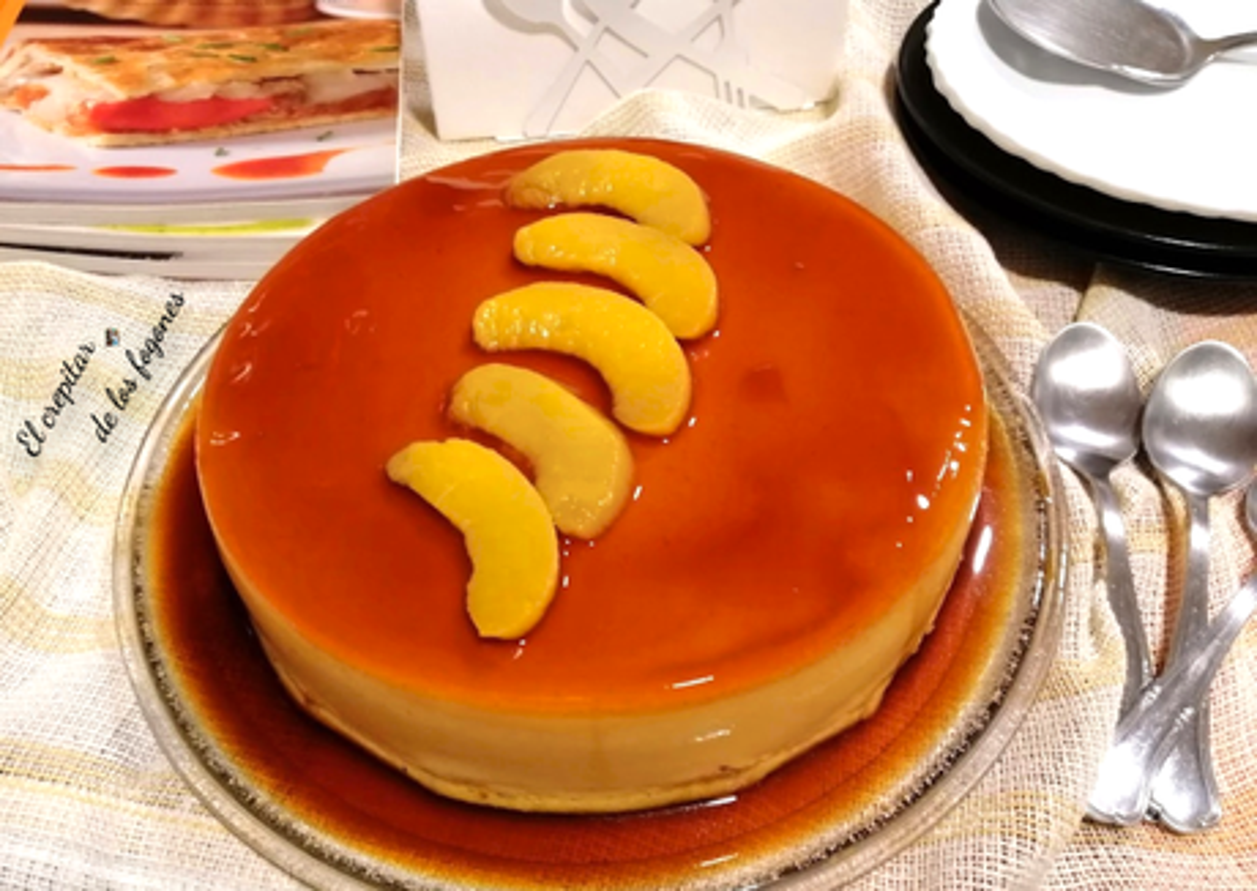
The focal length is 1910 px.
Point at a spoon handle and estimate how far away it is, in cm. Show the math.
Location: (1192, 744)
Edges: (1184, 832), (1198, 496)
Apparent size = sqrt((1198 - 1184)^2 + (832 - 496)^2) = 336 px
Physical size ≈ 9.3 cm
Depth = focal length * physical size / apparent size = 1910 * 9.3 / 336 = 52.9 cm
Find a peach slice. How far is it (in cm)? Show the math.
Location: (599, 345)
Edges: (498, 296), (689, 394)
Apparent size = sqrt((689 - 498)^2 + (394 - 296)^2) = 215 px
Physical size ≈ 5.9 cm
Depth = focal length * physical size / apparent size = 1910 * 5.9 / 215 = 52.4 cm
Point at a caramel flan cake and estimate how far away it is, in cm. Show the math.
Location: (591, 474)
Edges: (209, 506), (985, 435)
Apparent size = sqrt((985 - 209)^2 + (506 - 435)^2) = 779 px
Physical size ≈ 21.0 cm
Depth = focal length * physical size / apparent size = 1910 * 21.0 / 779 = 51.5 cm
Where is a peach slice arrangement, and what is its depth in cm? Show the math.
Location: (550, 408)
Edges: (479, 632), (648, 157)
Apparent size = sqrt((648 - 479)^2 + (632 - 157)^2) = 504 px
Physical size ≈ 13.7 cm
Depth = focal length * physical size / apparent size = 1910 * 13.7 / 504 = 51.9 cm
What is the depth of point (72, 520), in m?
0.61
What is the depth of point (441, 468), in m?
0.50
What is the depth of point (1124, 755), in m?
0.53
